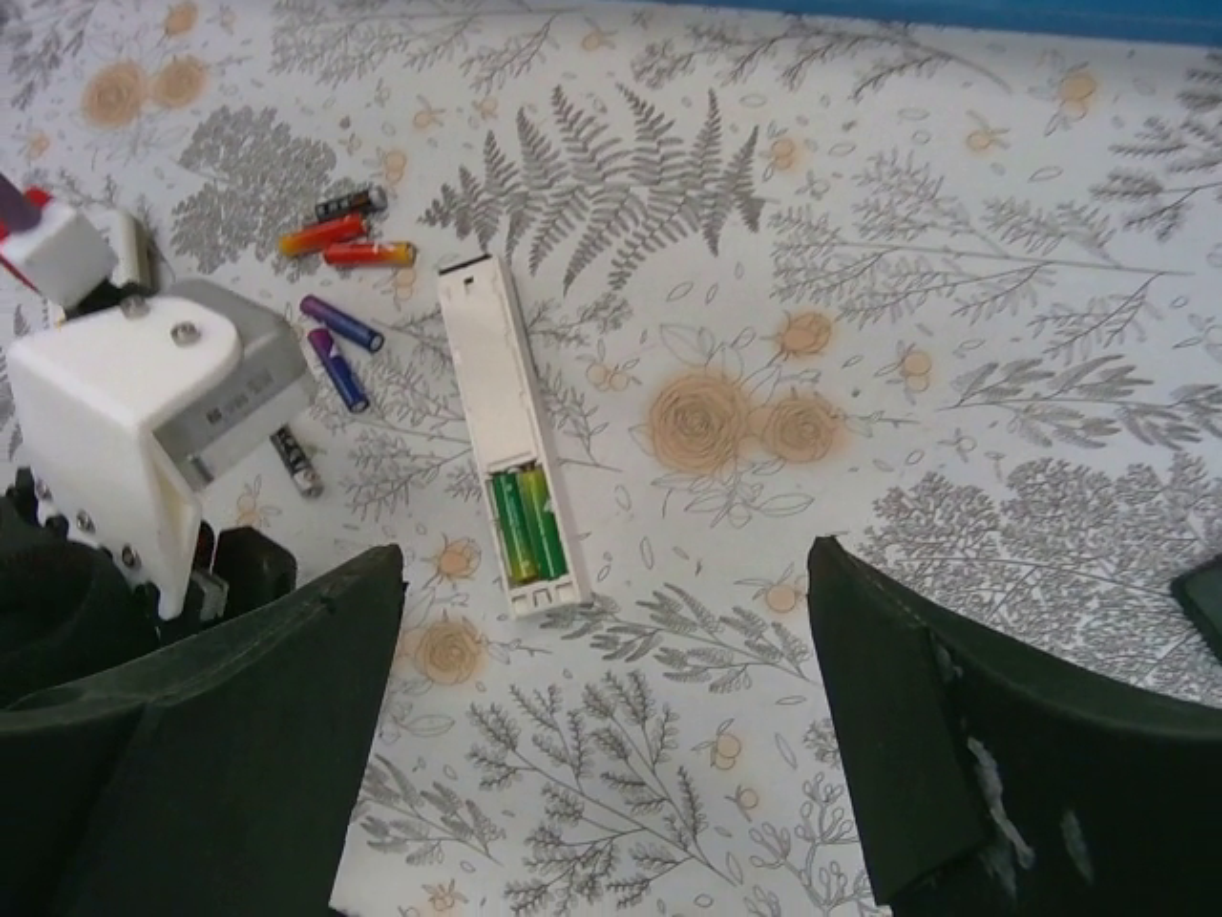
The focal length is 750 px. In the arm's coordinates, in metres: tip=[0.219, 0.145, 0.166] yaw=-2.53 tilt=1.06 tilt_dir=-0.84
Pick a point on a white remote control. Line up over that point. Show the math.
White remote control: at (493, 402)
Going straight down, the gripper lands at: (695, 582)
Offset right in the image ≈ -0.077 m
Offset up in the image ≈ 0.072 m
Image right, in the arm's axes = (cos(yaw), sin(yaw)) = (cos(-2.53), sin(-2.53)) = (-0.819, -0.574)
Image up, in the arm's axes = (-sin(yaw), cos(yaw)) = (0.574, -0.819)
Move = offset right × image right + offset up × image up = -0.077 × (-0.819, -0.574) + 0.072 × (0.574, -0.819) = (0.104, -0.015) m
Goal = tip + move = (0.219, 0.145) + (0.104, -0.015) = (0.323, 0.130) m
Distance to move = √(0.104² + (-0.015)²) = 0.105 m
Lined up before the move (within 0.02 m)? 0.105 ≥ 0.02, so no
